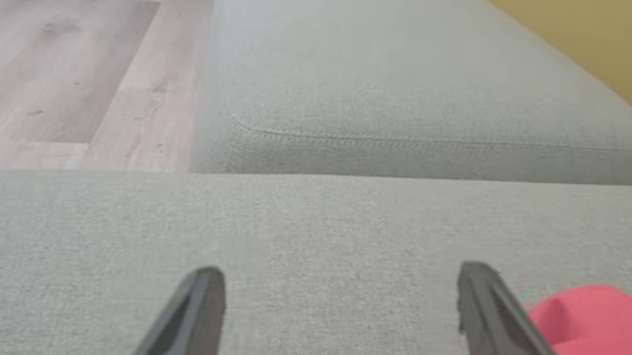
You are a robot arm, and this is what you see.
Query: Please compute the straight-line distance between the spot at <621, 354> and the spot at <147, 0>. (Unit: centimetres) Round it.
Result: Around 240 cm, point to point.
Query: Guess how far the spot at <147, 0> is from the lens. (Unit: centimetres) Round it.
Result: The camera is 236 cm from the spot at <147, 0>.
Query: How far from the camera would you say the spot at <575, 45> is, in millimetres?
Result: It's about 1003 mm away.
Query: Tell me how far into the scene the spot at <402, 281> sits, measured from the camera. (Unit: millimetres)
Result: About 335 mm from the camera.
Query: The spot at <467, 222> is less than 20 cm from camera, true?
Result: nope
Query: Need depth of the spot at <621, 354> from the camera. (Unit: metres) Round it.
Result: The camera is 0.21 m from the spot at <621, 354>.
